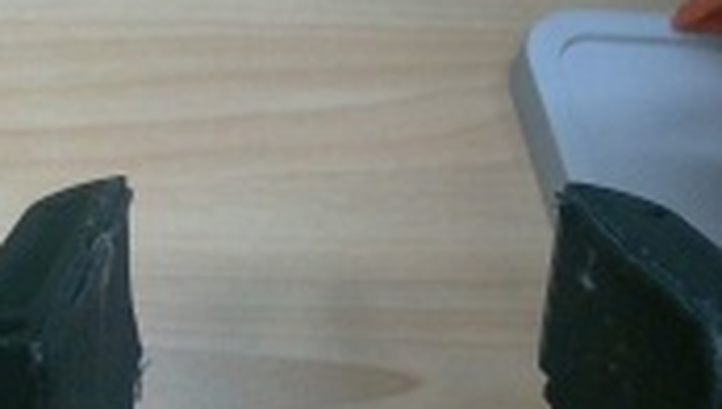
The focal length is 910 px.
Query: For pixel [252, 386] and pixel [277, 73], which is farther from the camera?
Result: Pixel [277, 73].
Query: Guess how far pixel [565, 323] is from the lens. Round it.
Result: 10 cm.
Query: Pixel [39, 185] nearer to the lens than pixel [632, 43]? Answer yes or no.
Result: Yes.
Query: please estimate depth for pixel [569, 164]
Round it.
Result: 23 cm.
